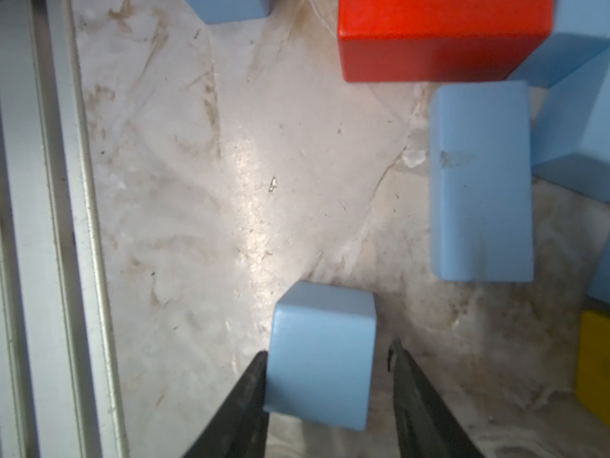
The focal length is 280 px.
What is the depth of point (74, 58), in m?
0.125
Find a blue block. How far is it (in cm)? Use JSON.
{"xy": [482, 222], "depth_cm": 8.9}
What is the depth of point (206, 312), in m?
0.115
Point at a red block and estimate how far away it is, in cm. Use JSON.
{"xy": [440, 18], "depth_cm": 7.9}
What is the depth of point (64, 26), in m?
0.126
